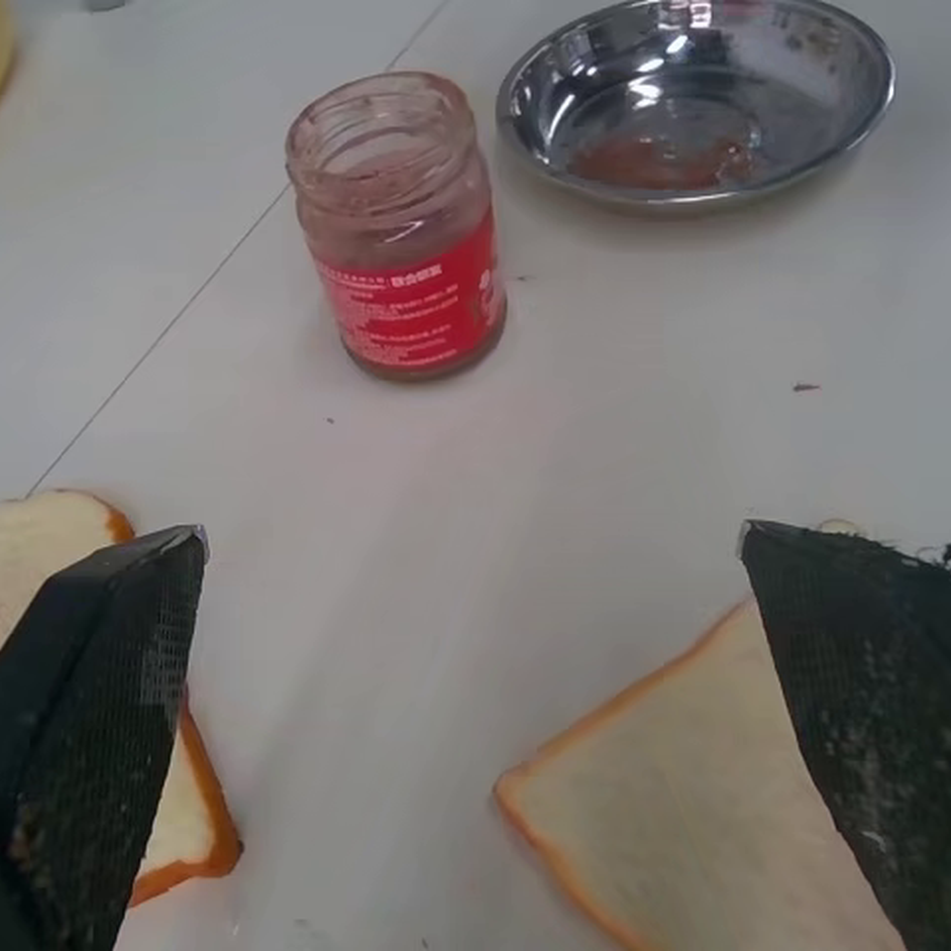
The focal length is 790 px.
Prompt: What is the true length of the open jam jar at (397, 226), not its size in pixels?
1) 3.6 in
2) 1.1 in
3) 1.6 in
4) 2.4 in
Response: 1

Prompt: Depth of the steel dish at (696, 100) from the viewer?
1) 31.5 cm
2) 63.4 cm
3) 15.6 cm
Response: 1

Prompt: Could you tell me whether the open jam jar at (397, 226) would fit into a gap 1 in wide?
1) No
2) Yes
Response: 1

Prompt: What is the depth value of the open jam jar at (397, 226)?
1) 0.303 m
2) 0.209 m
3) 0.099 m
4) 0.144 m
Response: 2

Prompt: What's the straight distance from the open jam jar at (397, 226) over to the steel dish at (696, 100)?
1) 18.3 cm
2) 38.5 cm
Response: 1

